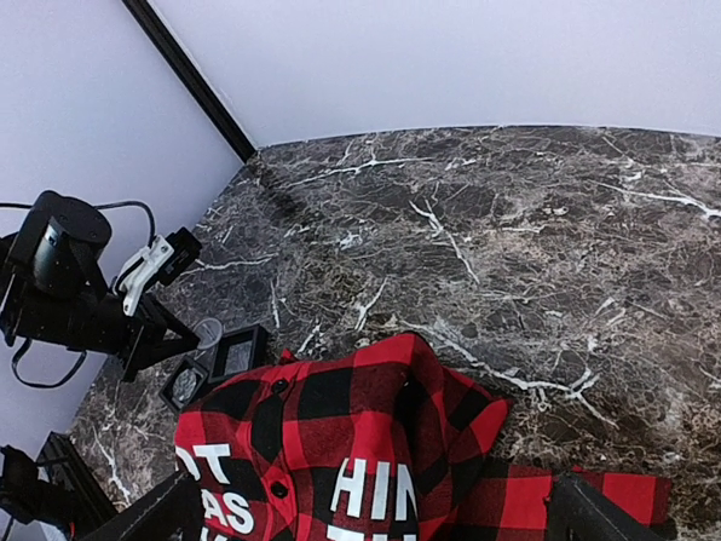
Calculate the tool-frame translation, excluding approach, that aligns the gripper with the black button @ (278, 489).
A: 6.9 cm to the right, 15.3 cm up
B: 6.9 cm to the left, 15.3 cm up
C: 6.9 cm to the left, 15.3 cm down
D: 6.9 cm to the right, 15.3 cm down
C

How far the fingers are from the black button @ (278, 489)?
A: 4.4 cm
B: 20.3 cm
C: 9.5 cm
B

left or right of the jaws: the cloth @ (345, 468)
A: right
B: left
B

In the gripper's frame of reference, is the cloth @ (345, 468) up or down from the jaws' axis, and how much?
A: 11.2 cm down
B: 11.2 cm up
A

